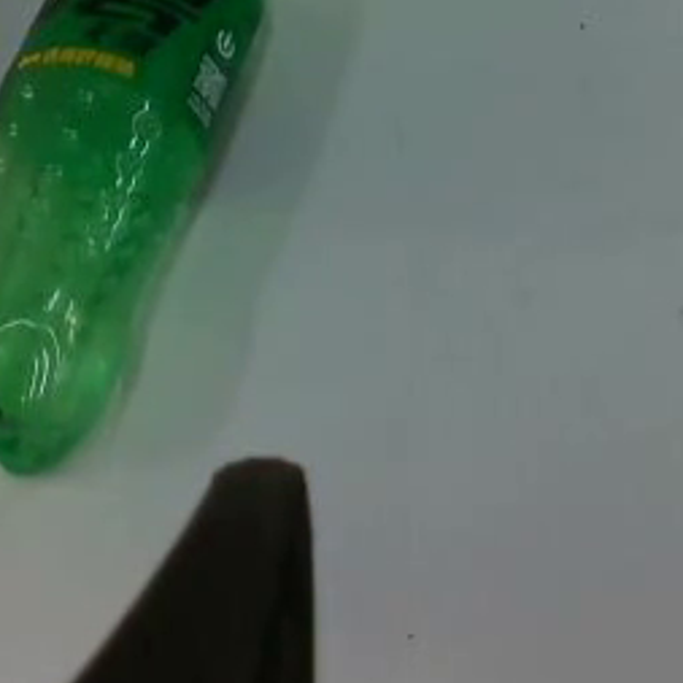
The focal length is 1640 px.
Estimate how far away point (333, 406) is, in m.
0.442
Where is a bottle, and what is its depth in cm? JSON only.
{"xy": [4, 336], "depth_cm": 40.5}
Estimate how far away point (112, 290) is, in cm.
42.7
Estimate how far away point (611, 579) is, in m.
0.406
